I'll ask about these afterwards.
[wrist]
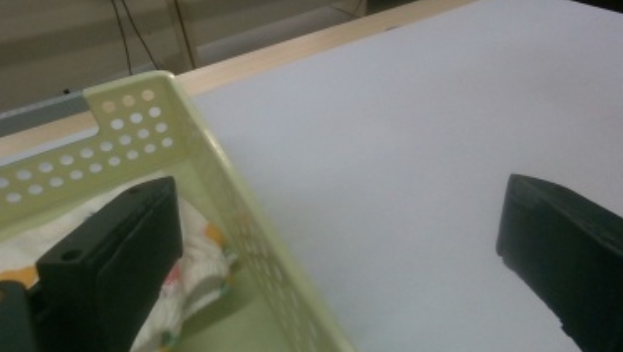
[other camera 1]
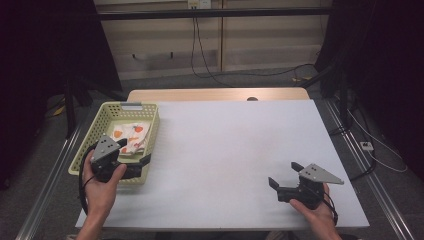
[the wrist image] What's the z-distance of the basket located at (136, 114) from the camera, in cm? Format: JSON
{"estimate_cm": 29}
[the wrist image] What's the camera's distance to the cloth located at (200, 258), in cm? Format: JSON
{"estimate_cm": 22}
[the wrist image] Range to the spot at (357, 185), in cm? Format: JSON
{"estimate_cm": 30}
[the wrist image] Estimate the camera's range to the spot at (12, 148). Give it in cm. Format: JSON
{"estimate_cm": 38}
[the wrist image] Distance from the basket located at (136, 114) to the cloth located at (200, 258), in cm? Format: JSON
{"estimate_cm": 14}
